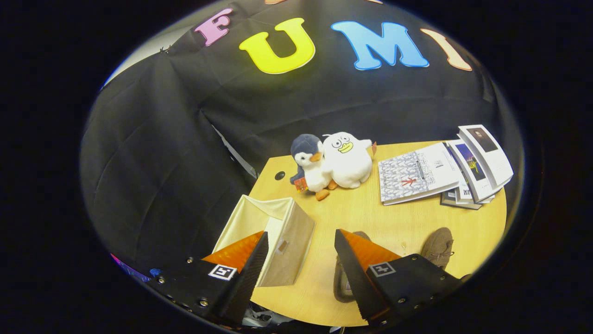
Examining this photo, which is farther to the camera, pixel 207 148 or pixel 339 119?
pixel 207 148

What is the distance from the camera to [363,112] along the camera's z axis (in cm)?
56.5

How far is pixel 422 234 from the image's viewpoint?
0.280m

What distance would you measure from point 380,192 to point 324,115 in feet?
1.485

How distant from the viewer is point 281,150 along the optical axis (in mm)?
890

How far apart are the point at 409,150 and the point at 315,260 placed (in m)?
0.564

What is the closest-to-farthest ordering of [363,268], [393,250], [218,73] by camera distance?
1. [363,268]
2. [393,250]
3. [218,73]

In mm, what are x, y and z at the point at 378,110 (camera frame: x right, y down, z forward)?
(322, -298, 528)

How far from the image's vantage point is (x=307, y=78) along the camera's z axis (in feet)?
1.685

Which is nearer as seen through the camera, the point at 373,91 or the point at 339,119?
the point at 373,91

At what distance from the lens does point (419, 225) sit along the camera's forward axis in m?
0.304

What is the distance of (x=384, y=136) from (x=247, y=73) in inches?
28.68

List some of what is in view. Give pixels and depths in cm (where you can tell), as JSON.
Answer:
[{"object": "storage box", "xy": [273, 241]}, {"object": "white plush", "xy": [347, 160], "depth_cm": 42.8}, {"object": "penguin plush", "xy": [309, 164], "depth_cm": 44.9}]

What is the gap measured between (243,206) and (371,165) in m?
0.432

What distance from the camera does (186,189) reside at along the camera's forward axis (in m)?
0.724

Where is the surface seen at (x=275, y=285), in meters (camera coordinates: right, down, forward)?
(-0.061, 0.310, 0.266)

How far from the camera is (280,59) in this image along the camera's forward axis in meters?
0.455

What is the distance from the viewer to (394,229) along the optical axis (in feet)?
1.105
